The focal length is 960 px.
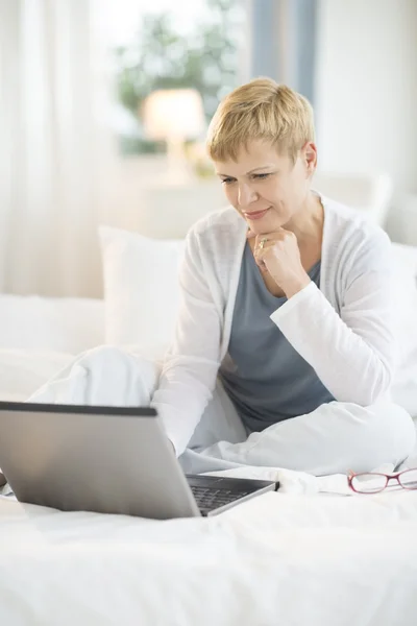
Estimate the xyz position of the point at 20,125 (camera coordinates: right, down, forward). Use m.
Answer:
(-0.63, -0.63, 3.20)

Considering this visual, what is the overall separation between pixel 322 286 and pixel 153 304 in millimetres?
840

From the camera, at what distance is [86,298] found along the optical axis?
307cm

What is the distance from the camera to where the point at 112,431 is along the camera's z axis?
4.17ft

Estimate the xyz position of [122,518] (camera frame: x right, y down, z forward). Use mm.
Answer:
(-121, 289, 1353)

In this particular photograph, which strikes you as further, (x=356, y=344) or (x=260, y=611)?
(x=356, y=344)

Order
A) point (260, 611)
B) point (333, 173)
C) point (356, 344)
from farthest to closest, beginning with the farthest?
point (333, 173), point (356, 344), point (260, 611)

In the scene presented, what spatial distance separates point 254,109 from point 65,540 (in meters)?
0.91

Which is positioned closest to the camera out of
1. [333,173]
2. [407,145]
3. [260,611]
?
[260,611]

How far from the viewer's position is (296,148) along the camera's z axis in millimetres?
1814

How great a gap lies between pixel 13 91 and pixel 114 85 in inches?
14.1

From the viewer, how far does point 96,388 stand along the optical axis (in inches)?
67.2

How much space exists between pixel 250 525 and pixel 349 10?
3116 millimetres

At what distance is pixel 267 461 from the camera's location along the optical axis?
174 centimetres

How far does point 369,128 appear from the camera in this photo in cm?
398

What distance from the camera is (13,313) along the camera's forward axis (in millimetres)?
2713

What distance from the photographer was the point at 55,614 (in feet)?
3.57

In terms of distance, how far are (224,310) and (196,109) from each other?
285 centimetres

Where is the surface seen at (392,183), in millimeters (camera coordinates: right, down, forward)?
(757, -534, 3939)

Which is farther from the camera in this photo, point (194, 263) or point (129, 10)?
point (129, 10)

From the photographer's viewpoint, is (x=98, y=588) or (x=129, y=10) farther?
(x=129, y=10)

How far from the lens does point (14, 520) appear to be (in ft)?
4.41

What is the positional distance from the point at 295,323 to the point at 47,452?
0.57 m
